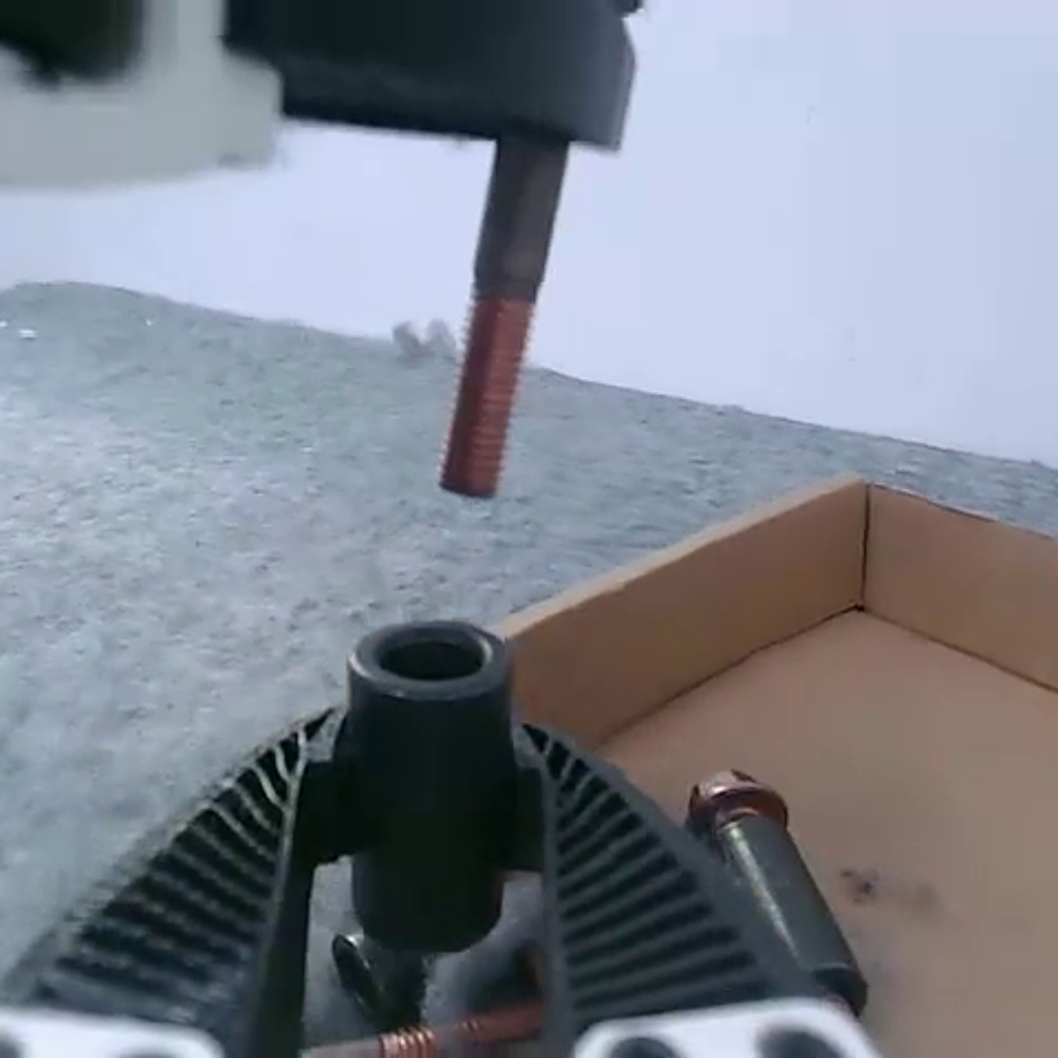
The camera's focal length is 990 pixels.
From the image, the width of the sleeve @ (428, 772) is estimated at 2.0 cm.
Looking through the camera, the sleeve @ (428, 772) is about 11.0 cm away.
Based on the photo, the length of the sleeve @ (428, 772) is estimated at 4.0 cm.
